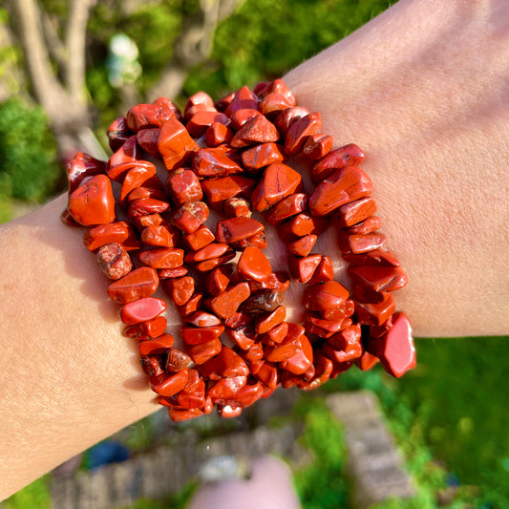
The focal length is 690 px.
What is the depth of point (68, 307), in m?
0.156
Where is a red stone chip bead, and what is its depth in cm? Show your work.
Location: (93, 201)
Edge pixels: (83, 224), (104, 175)
Size in pixels = sqrt((104 - 83)**2 + (224 - 175)**2) = 53 px
Real size ~ 1.2 cm
Distance from the camera = focal length * real size / size in pixels = 690 * 1.2 / 53 = 15.6 cm
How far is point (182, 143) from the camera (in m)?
0.153
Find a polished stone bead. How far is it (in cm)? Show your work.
Location: (339, 190)
Edge pixels: (309, 207), (367, 176)
Size in pixels = sqrt((367 - 309)**2 + (207 - 176)**2) = 66 px
Real size ~ 1.4 cm
Distance from the camera = focal length * real size / size in pixels = 690 * 1.4 / 66 = 14.6 cm
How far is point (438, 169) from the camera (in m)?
0.157
